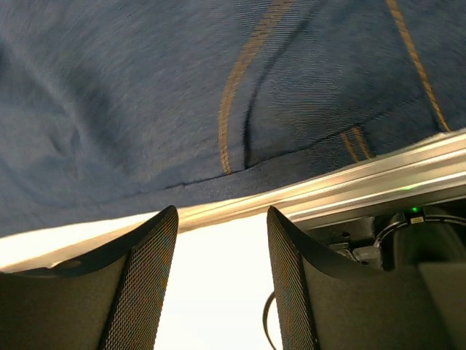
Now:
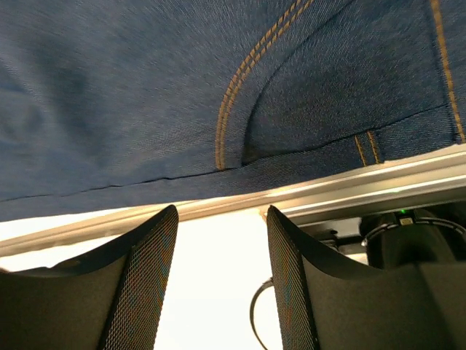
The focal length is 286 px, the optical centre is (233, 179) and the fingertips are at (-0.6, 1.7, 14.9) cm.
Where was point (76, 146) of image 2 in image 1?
[106, 158]
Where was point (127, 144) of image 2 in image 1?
[147, 154]
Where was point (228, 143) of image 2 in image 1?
[231, 147]
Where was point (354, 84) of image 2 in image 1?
[334, 83]
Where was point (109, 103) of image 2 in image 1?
[129, 118]
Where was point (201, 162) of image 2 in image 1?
[210, 166]
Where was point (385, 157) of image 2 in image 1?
[374, 151]
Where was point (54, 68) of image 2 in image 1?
[85, 93]
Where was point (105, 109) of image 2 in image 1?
[127, 124]
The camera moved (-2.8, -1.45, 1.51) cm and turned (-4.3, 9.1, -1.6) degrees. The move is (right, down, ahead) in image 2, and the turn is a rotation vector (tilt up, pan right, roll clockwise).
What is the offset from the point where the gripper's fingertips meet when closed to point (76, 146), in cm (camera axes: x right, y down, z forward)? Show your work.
Match in image 1: (106, 158)
Lens distortion: small
Without the rotation = (106, 158) rotated by (4.3, -9.1, 1.6) degrees = (46, 129)
Parallax in x = 46 - 76 = -30 px
Pixels from centre = 46 - 233 = -187 px
Depth = (focal length * move right - pixels from centre * move ahead) / parallax = (286 * (-2.8) - (-187) * 1.51) / (-30) = (-800.8 - (-282.37)) / (-30) = -518.43 / (-30) = 17.3 cm
Right of the camera = (x - centre x) * depth / focal length = (76 - 233) * 17.3 / 286 = -9.5 cm
Down from the camera = (y - centre y) * depth / focal length = (146 - 179) * 17.3 / 286 = -2.0 cm
Offset = (right, down, depth) - fingertips = (-9.5, -2.0, 17.3) - (-0.6, 1.7, 14.9) = (-8.9, -3.7, 2.4) cm
Is that point where the fingertips would close? no
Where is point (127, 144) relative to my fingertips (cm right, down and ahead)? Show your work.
Match in image 1: (147, 154)
Lens distortion: small
Without the rotation = (147, 154) rotated by (4.3, -9.1, 1.6) degrees = (94, 127)
Parallax in x = 94 - 127 = -33 px
Pixels from centre = 94 - 233 = -139 px
Depth = (focal length * move right - pixels from centre * move ahead) / parallax = (286 * (-2.8) - (-139) * 1.51) / (-33) = (-800.8 - (-209.89)) / (-33) = -590.91 / (-33) = 17.9 cm
Right of the camera = (x - centre x) * depth / focal length = (127 - 233) * 17.9 / 286 = -6.6 cm
Down from the camera = (y - centre y) * depth / focal length = (144 - 179) * 17.9 / 286 = -2.2 cm
Offset = (right, down, depth) - fingertips = (-6.6, -2.2, 17.9) - (-0.6, 1.7, 14.9) = (-6.0, -3.9, 3.0) cm
Is that point where the fingertips would close? no
